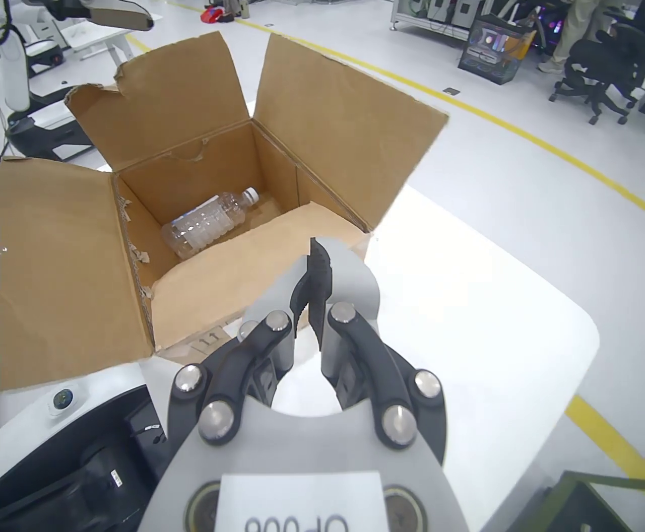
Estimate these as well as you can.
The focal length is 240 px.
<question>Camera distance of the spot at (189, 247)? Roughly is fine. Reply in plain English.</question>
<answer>Judging by eye, the spot at (189, 247) is 406 millimetres from the camera.</answer>
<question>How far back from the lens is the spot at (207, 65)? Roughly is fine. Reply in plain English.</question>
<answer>The distance between the camera and the spot at (207, 65) comes out to 325 millimetres.</answer>
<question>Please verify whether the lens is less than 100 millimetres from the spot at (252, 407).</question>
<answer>Yes</answer>
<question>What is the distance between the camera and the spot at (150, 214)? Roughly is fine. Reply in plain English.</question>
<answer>In camera coordinates, the spot at (150, 214) has a depth of 403 millimetres.</answer>
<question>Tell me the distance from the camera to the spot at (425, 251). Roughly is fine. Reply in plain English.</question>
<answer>The range from the camera to the spot at (425, 251) is 428 millimetres.</answer>
